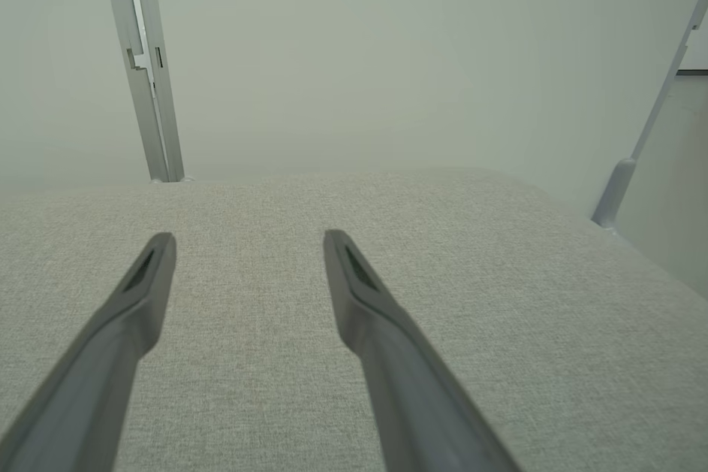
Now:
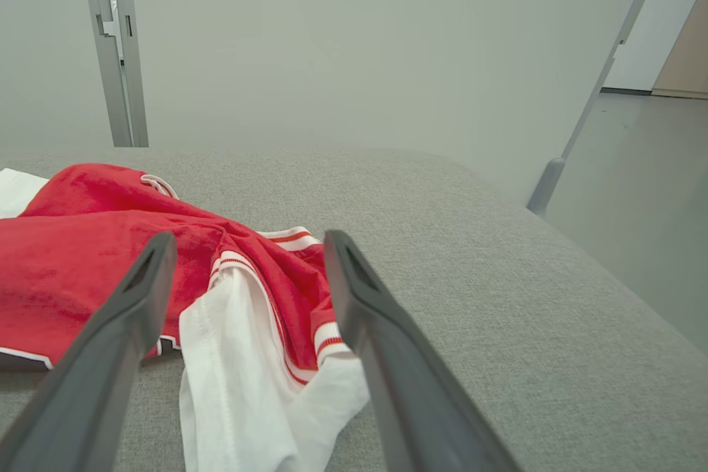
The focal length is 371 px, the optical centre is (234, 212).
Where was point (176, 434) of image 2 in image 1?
out of view
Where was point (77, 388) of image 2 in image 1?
on the gripper
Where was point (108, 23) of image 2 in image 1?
[139, 56]
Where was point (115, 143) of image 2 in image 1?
[151, 174]
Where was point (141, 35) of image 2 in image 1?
[171, 67]
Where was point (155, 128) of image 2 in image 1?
[189, 157]
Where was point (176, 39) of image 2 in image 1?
[206, 67]
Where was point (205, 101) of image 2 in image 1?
[238, 126]
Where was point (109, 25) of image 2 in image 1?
[139, 58]
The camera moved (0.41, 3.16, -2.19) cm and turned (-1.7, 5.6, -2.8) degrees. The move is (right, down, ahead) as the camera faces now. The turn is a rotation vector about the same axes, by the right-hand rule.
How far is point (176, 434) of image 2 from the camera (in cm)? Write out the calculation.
Match in image 1: out of view, so can't triangulate
Depth by eye ≈ 18.6 cm
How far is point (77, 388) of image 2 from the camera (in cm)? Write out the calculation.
Match in image 1: it moves with the camera, so can't triangulate
Depth by eye ≈ 6.2 cm
